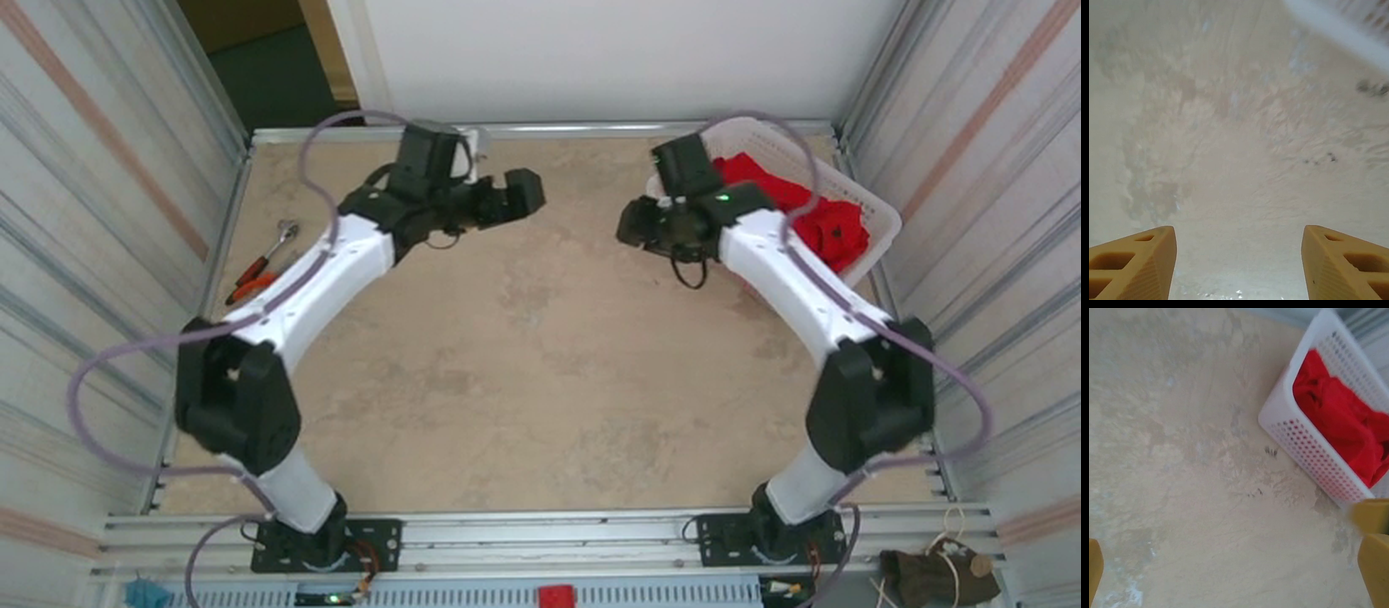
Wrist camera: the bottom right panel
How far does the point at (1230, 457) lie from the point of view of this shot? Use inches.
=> It's about 15.1 inches away.
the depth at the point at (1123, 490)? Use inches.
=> Depth: 11.0 inches.
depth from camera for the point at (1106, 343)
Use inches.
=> About 11.8 inches from the camera.
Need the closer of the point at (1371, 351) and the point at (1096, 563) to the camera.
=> The point at (1096, 563) is nearer.
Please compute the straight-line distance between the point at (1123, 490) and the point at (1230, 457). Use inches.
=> Somewhere around 6.2 inches.
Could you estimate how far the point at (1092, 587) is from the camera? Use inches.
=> The point at (1092, 587) sits about 3.5 inches away.
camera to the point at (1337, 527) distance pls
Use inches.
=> Close to 20.1 inches.
